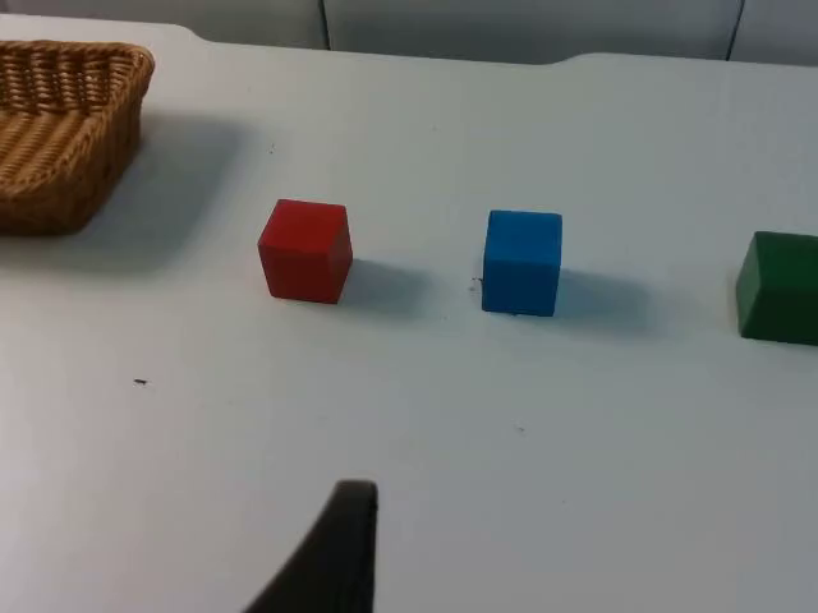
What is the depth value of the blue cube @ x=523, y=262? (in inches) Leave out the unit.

19.5

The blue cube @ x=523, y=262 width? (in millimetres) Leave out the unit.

48

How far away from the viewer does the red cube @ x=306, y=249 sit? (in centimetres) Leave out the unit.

51.1

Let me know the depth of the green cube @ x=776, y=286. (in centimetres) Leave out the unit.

47.2

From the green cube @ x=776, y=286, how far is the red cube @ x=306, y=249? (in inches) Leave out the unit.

11.5

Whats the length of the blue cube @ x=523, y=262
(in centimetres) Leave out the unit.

6.9

